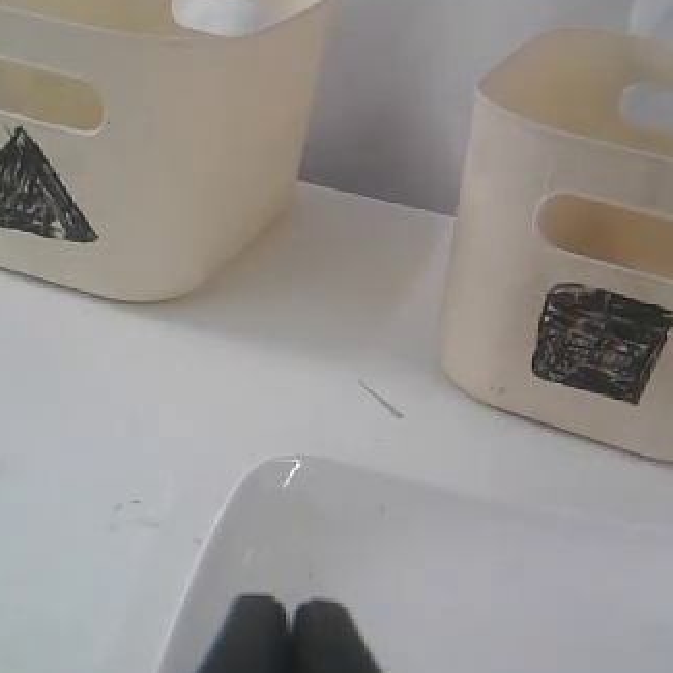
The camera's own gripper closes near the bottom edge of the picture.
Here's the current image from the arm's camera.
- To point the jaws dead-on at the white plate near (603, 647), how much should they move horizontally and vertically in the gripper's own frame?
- It's 11.8 cm to the right and 14.8 cm down in the gripper's frame.
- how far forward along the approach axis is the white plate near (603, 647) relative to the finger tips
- The white plate near (603, 647) is 21.7 cm ahead.
